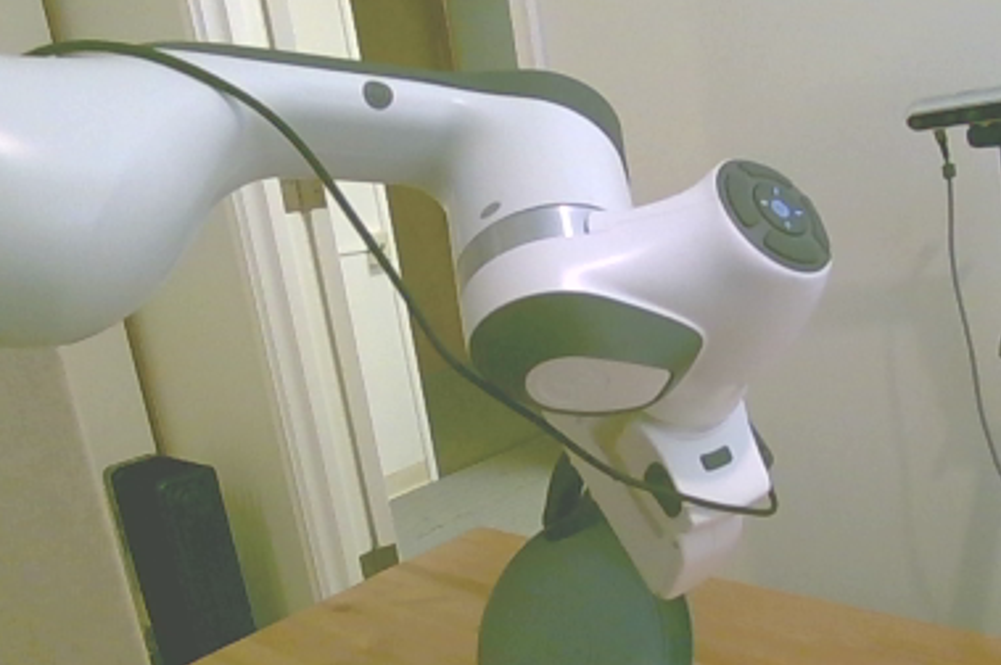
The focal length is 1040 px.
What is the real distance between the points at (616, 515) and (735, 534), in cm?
8.1
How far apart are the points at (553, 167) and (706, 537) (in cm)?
22.9
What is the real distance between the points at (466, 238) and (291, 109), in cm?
9.5
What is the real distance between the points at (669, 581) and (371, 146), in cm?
29.7
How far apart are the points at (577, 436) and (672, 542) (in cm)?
10.1
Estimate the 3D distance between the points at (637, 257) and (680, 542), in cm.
19.1
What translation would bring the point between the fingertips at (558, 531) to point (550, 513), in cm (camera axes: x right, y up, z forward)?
-0.4, 1.6, -2.3
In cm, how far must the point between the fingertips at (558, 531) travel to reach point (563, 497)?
5.3
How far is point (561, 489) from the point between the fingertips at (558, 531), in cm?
5.6
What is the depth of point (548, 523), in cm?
74.0
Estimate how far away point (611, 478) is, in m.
0.642
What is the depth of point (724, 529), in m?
0.603
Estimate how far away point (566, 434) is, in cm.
66.9
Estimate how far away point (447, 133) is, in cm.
51.0
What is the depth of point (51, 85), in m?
0.373
